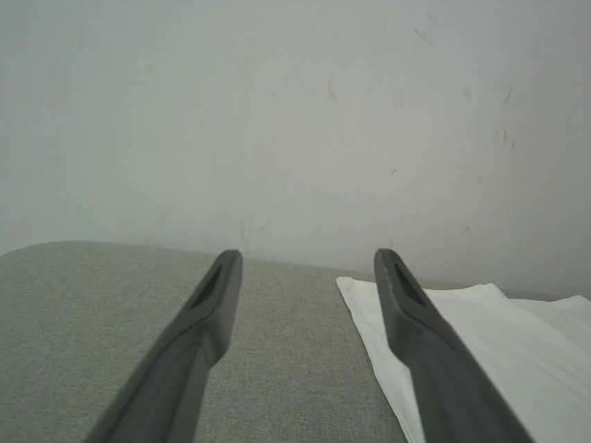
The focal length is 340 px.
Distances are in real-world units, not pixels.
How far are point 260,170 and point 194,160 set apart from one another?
10.6 centimetres

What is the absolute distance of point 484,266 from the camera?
0.606 m

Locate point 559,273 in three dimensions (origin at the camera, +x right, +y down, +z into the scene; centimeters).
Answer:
(49.1, 9.9, 60.6)

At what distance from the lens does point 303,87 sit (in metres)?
0.497

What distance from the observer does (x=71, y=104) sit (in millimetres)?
531

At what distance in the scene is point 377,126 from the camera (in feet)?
1.683

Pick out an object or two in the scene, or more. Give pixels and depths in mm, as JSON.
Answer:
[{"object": "garment", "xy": [544, 357], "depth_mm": 328}, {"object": "pale wall", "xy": [321, 107], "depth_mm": 507}]

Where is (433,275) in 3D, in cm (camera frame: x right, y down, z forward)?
(25.1, 9.8, 61.6)

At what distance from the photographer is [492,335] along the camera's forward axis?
35.7 centimetres

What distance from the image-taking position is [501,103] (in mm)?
488

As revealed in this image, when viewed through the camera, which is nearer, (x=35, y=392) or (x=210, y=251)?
(x=35, y=392)

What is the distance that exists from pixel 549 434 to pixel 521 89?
0.451m

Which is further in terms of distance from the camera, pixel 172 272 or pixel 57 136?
pixel 57 136

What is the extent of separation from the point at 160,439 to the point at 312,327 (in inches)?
11.73

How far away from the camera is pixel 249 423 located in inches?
9.60

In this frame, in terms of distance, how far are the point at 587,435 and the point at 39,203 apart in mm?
774

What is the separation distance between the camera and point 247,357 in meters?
0.300

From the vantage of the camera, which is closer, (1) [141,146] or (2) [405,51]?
(2) [405,51]
